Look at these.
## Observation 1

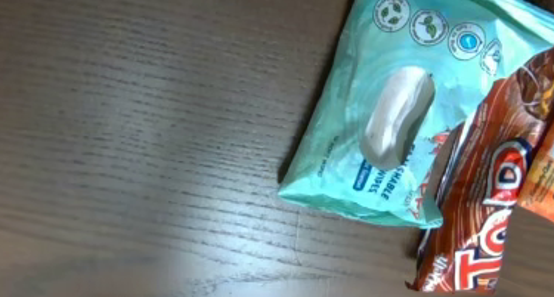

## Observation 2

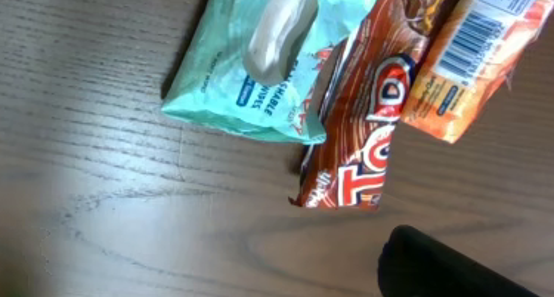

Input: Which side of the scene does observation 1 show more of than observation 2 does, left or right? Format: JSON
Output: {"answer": "left"}
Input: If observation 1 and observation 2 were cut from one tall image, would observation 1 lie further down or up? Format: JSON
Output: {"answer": "up"}
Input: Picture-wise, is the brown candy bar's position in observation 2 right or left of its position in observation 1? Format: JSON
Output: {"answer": "left"}
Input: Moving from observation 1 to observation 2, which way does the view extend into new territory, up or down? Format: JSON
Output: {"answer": "down"}
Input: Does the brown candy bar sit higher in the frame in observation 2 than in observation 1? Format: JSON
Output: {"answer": "yes"}
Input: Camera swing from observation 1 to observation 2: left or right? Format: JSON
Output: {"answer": "right"}
